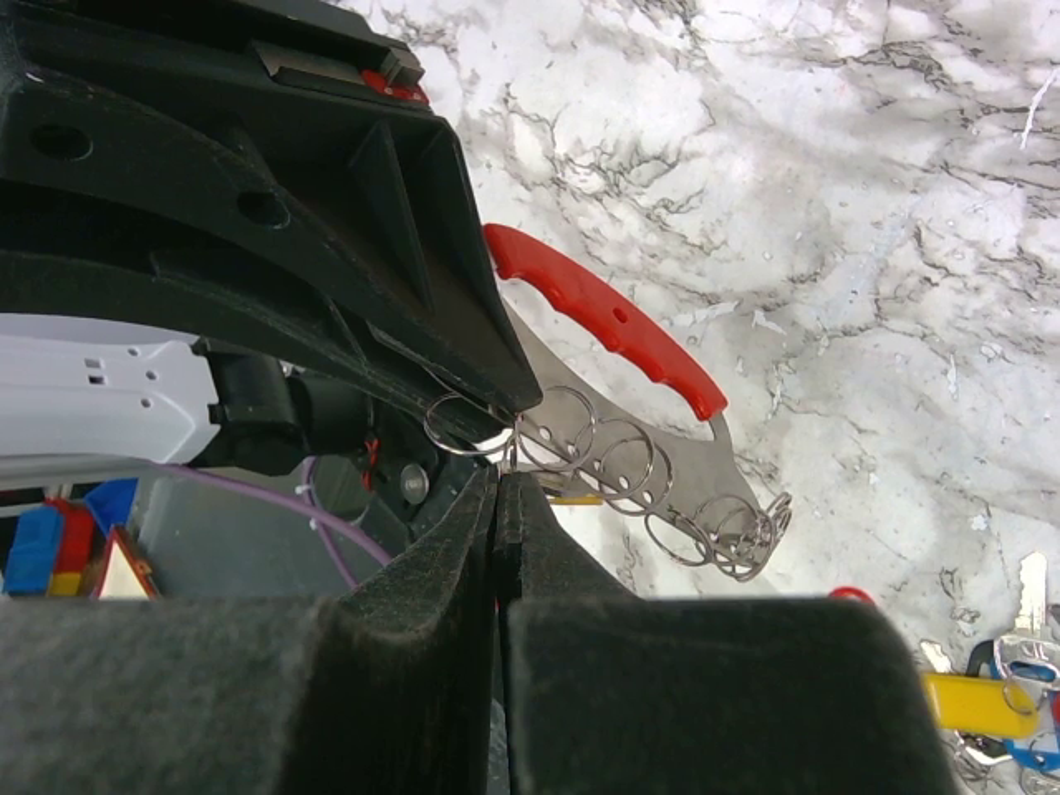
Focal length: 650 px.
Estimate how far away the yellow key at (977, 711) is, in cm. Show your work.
Actual size ≈ 2.2 cm
Opposite edges: (975, 733), (982, 679)
Size in the image = √((982 − 975)² + (733 − 679)²) = 54 px
Distance from the camera = focal length × actual size / size in the image = 650 × 2.2 / 54 = 26.5 cm
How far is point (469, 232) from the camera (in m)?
0.172
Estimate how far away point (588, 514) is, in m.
0.400
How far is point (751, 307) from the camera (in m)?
0.335
